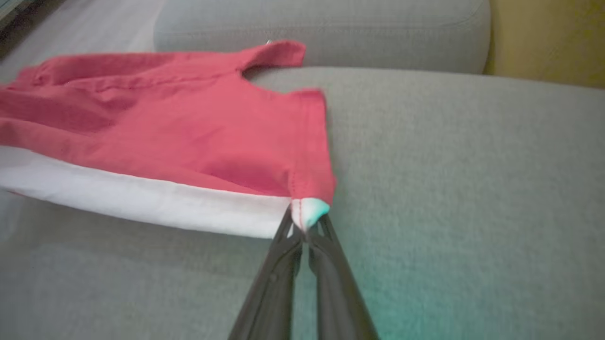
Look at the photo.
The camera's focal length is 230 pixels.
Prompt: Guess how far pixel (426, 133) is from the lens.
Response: About 16.5 cm

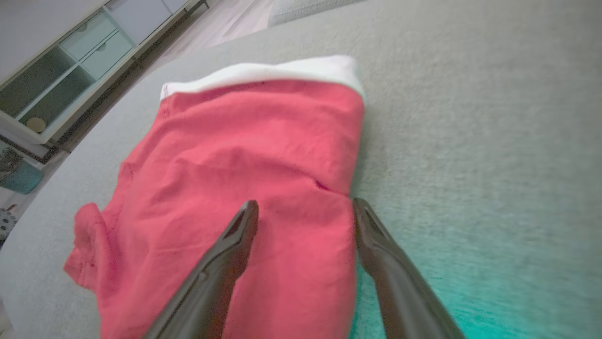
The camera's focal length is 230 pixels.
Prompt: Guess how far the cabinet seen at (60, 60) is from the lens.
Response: About 145.5 cm

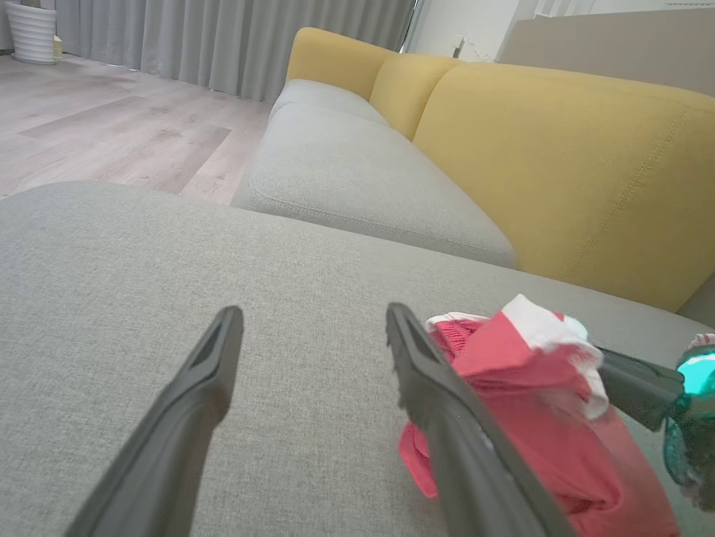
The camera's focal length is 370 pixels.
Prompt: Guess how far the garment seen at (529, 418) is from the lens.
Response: About 20.5 cm

